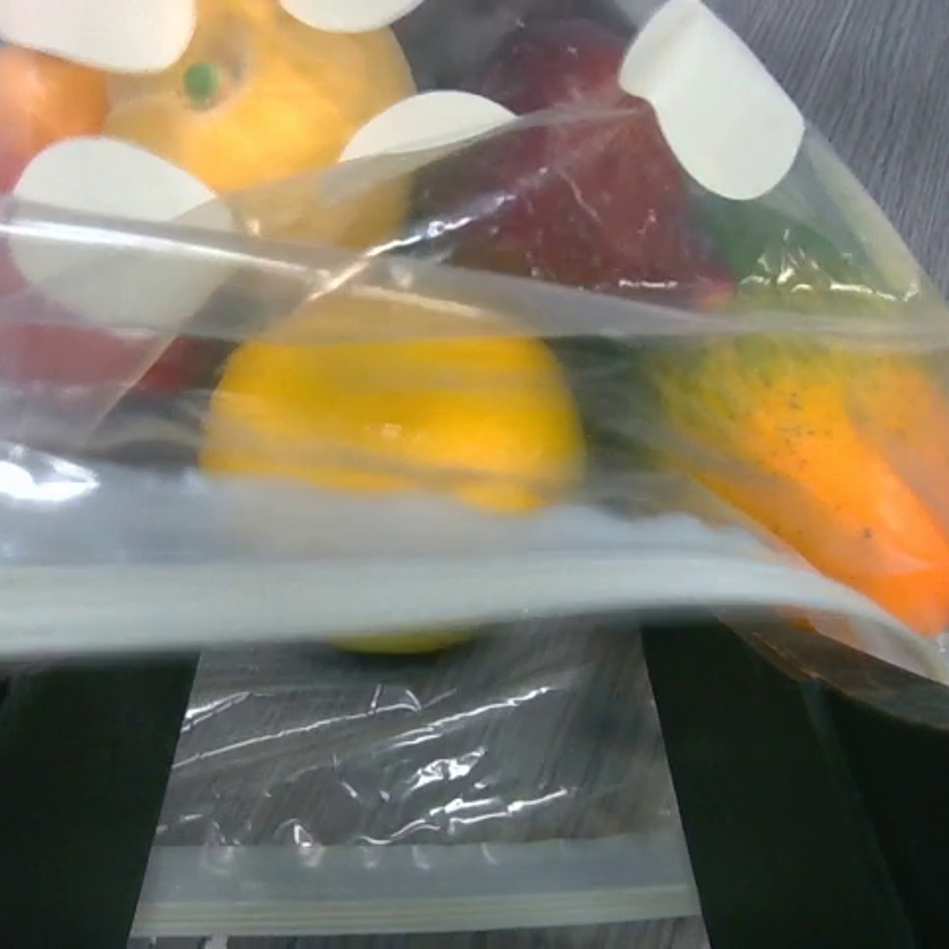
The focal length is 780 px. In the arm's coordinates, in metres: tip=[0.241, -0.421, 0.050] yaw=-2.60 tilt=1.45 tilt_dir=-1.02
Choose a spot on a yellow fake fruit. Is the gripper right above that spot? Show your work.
Yellow fake fruit: at (374, 396)
Going straight down, the gripper lands at: (421, 566)
Error right in the picture ≈ -0.008 m
Error up in the picture ≈ 0.010 m
Picture right, in the arm's axes = (cos(yaw), sin(yaw)) = (cos(-2.60), sin(-2.60)) = (-0.857, -0.516)
Picture up, in the arm's axes = (-sin(yaw), cos(yaw)) = (0.516, -0.857)
Move = error right × picture right + error up × picture up = -0.008 × (-0.857, -0.516) + 0.010 × (0.516, -0.857) = (0.012, -0.004) m
Goal = tip + move = (0.241, -0.421) + (0.012, -0.004) = (0.253, -0.425) m
Length of the move = √(0.012² + (-0.004)²) = 0.013 m
Lined up (within 0.02 m)? 0.013 < 0.02, so yes
